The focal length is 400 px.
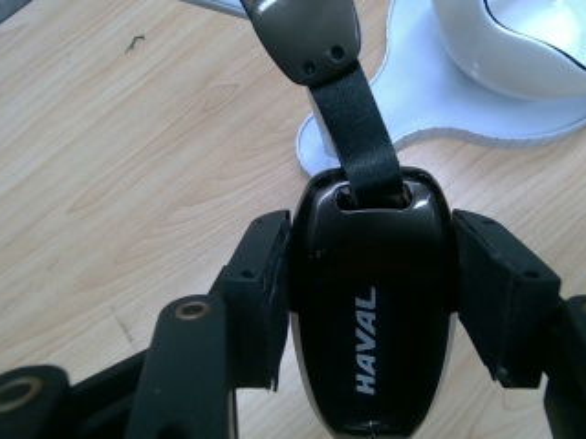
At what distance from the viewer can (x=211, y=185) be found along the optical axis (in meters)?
0.29

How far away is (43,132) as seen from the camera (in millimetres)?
324

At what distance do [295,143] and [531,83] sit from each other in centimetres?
15.1

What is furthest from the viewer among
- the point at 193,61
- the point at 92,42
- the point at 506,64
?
the point at 92,42

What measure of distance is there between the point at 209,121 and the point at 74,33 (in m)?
0.15

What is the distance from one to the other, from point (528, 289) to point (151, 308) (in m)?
0.26

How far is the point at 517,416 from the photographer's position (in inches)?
8.71

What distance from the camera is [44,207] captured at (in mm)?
309

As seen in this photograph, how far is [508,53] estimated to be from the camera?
0.19 m

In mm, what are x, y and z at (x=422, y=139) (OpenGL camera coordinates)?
(89, 55, -268)

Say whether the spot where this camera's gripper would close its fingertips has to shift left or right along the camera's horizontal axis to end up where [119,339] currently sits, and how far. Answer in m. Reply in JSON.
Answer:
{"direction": "left", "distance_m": 0.136}

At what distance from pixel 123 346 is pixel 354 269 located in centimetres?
24.2

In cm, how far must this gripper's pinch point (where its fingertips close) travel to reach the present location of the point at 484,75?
16.8

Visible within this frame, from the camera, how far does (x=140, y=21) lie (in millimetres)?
331

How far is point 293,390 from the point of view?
0.821ft

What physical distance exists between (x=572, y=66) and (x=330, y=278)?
0.18 metres

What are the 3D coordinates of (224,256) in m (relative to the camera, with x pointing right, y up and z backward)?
(-0.046, -0.026, -0.277)

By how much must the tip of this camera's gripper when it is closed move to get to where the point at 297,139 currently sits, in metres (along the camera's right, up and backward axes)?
(-0.017, 0.062, -0.162)

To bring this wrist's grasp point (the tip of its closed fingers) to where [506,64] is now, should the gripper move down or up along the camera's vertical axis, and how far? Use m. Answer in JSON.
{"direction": "up", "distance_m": 0.089}

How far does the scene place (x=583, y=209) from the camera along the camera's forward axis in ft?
0.78

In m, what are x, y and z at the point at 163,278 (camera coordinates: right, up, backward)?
(-0.088, -0.041, -0.282)

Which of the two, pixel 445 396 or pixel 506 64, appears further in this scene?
pixel 445 396

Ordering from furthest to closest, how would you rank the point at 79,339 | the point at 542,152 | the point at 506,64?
1. the point at 79,339
2. the point at 542,152
3. the point at 506,64

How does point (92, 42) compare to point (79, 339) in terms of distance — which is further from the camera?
point (92, 42)

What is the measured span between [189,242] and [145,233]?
3.4cm

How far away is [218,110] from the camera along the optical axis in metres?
0.30

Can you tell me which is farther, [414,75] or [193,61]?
[193,61]
